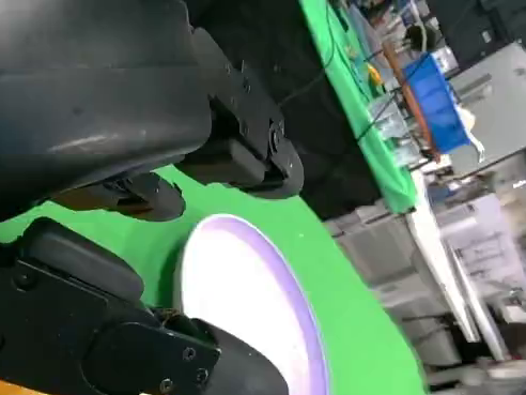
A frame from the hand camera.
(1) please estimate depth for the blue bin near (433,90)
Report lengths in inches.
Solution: 39.3 in
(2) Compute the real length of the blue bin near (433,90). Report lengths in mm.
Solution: 240 mm
